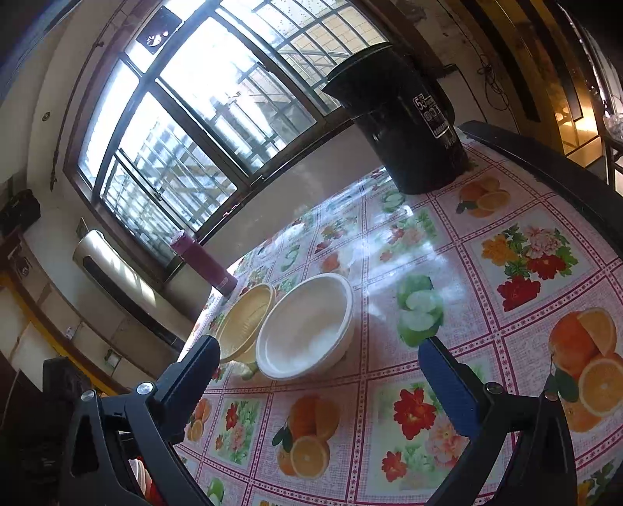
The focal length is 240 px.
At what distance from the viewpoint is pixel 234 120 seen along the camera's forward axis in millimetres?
1186

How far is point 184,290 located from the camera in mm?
1894

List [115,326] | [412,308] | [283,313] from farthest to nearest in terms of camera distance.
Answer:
[115,326]
[283,313]
[412,308]

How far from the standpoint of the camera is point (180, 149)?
129.0 centimetres

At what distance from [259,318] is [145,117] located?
5.804 feet

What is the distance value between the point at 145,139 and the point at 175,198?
1.819 feet

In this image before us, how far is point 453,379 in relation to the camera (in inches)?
2.82

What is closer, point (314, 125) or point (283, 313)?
point (283, 313)

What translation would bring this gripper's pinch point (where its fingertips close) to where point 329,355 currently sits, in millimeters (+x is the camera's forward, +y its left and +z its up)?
(69, -9, -40)

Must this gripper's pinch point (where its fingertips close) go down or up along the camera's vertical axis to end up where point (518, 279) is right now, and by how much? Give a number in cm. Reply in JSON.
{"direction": "up", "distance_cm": 2.6}

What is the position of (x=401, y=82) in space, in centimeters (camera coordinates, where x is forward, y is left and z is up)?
(24.6, -11.7, 26.0)

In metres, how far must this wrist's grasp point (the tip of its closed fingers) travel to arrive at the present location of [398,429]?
0.108

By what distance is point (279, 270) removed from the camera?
1.706 feet

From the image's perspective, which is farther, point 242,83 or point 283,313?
point 242,83

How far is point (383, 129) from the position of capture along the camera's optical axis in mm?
312

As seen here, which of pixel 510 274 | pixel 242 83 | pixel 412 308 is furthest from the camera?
pixel 242 83

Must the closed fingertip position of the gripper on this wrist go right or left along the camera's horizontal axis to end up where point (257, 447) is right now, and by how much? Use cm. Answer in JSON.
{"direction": "left", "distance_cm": 6.9}

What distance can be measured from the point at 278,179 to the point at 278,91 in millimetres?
548

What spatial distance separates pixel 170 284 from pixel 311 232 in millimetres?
1888

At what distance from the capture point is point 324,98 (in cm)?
108.0

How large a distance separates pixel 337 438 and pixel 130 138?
2.126 meters

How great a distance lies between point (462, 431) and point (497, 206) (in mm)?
267

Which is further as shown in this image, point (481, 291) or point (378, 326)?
point (378, 326)

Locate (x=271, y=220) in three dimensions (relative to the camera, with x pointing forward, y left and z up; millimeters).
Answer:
(1419, 279, 287)

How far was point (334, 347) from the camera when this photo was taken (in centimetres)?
19.5

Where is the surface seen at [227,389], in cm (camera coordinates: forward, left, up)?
(32.7, 14.3, -19.2)

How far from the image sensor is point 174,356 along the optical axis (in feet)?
6.434
